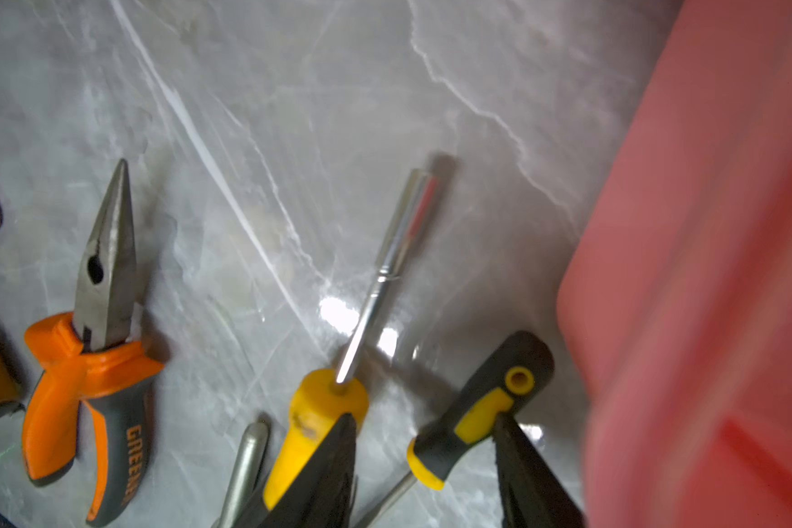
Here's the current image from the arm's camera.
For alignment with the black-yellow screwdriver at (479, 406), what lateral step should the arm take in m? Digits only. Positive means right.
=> +0.019
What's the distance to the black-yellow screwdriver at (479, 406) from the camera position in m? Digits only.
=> 0.096
